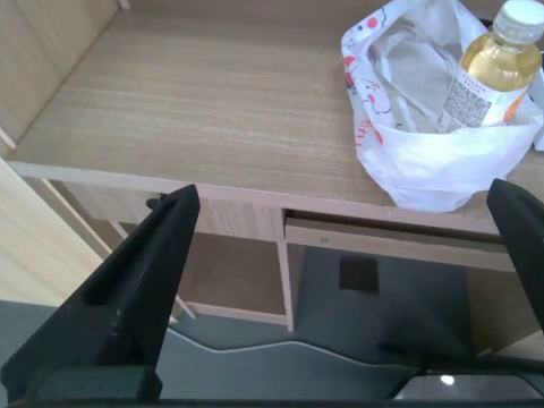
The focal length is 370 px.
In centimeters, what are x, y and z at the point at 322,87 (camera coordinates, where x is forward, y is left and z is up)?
(51.2, -7.2, 16.1)

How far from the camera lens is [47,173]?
18.38 inches

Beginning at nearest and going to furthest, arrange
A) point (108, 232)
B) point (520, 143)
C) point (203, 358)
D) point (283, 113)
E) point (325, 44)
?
1. point (520, 143)
2. point (283, 113)
3. point (325, 44)
4. point (108, 232)
5. point (203, 358)

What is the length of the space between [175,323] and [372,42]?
0.890m

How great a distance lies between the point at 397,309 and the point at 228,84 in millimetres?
821

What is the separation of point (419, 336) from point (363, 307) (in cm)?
17.3

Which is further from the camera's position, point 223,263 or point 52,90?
point 223,263

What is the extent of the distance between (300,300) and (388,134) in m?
0.812

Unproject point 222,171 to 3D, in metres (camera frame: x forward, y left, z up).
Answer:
(0.435, 0.055, 0.037)

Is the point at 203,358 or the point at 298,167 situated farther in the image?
the point at 203,358

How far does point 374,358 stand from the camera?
97.3 centimetres

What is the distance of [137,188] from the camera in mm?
456

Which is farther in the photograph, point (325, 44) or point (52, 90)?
point (325, 44)

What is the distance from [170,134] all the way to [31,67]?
0.190 meters

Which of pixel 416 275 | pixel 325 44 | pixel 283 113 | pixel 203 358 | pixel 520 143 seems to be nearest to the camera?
pixel 520 143

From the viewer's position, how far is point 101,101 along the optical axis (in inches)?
20.07

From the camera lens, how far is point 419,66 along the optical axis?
513mm

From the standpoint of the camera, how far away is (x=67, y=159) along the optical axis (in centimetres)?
45.7

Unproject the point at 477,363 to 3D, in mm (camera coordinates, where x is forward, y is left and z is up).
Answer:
(940, -556, -431)

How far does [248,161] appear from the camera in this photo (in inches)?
17.41

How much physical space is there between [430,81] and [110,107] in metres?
0.431

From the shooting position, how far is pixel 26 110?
486 millimetres

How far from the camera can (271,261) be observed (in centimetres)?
102.0
